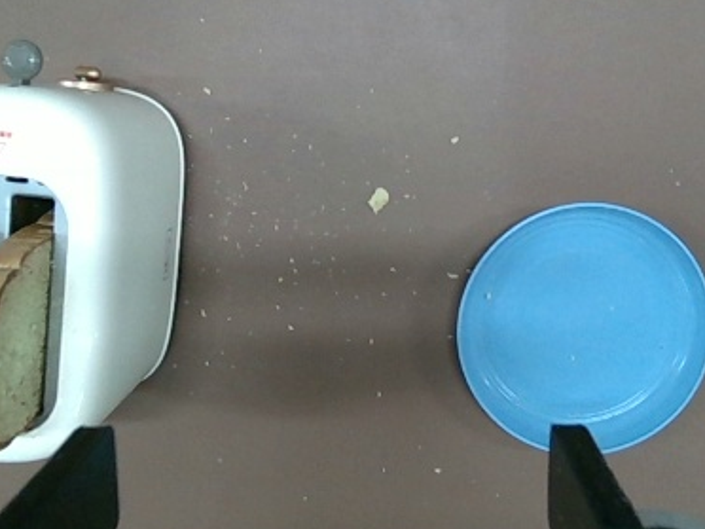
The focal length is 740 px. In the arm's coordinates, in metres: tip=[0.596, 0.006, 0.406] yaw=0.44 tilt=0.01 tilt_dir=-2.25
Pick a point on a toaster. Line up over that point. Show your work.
Toaster: pixel (86, 150)
Spot straight below the gripper: (375, 193)
Offset right in the picture ≈ -0.160 m
Offset up in the picture ≈ 0.049 m
Picture right, in the arm's axes = (cos(yaw), sin(yaw)) = (cos(0.44), sin(0.44)) = (0.905, 0.426)
Picture up, in the arm's axes = (-sin(yaw), cos(yaw)) = (-0.426, 0.905)
Move = offset right × picture right + offset up × picture up = -0.160 × (0.905, 0.426) + 0.049 × (-0.426, 0.905) = (-0.166, -0.024) m
Target = tip + move = (0.596, 0.006) + (-0.166, -0.024) = (0.430, -0.018) m
Length of the move = √((-0.166)² + (-0.024)²) = 0.168 m
Lined up before moving (within 0.02 m)? 0.168 ≥ 0.02, so no
